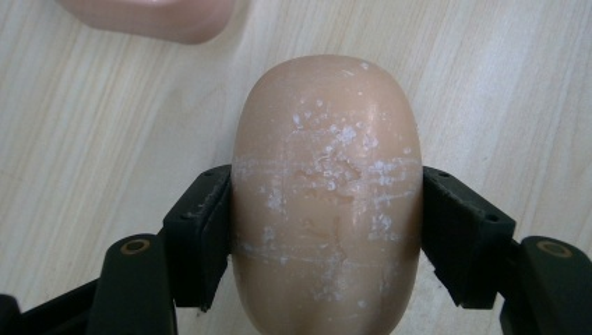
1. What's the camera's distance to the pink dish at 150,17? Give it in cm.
I'd estimate 12.7 centimeters.
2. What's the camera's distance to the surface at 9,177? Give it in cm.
I'd estimate 15.3 centimeters.
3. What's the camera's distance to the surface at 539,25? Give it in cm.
I'd estimate 13.7 centimeters.
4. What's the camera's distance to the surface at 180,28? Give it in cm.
I'd estimate 13.4 centimeters.
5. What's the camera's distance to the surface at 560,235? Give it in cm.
I'd estimate 13.5 centimeters.
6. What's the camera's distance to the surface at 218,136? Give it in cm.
I'd estimate 14.6 centimeters.
